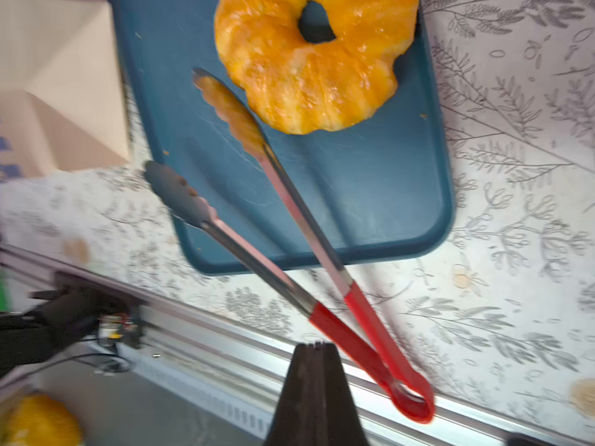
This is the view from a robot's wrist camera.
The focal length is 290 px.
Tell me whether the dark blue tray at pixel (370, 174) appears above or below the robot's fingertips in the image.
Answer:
above
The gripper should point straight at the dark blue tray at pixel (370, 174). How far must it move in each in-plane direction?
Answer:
4.5 centimetres to the right, then 0.6 centimetres up
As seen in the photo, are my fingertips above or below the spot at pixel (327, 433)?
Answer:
above
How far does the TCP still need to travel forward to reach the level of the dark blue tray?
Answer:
14.2 centimetres
